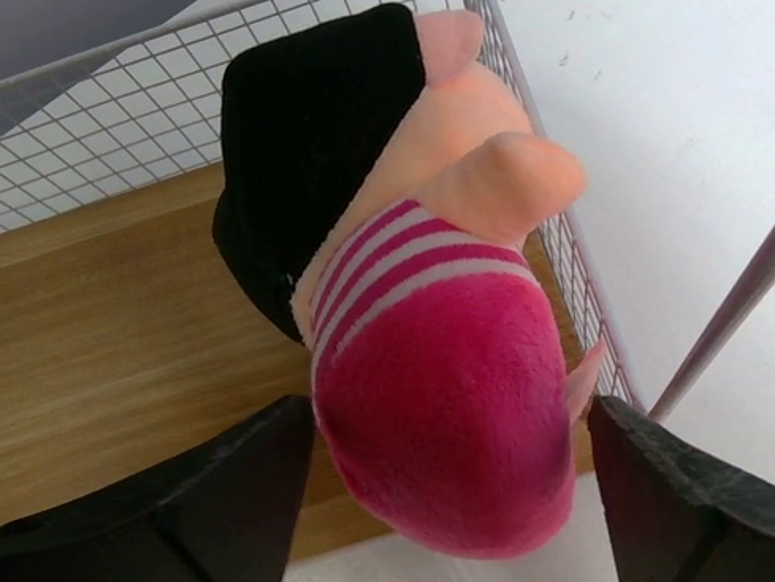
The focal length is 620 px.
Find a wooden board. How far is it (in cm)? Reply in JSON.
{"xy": [116, 348], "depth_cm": 26.5}
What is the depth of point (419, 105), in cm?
17.1
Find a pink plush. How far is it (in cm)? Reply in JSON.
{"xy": [447, 403], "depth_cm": 12.3}
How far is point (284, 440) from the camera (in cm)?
12.1
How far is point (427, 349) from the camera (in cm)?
12.6
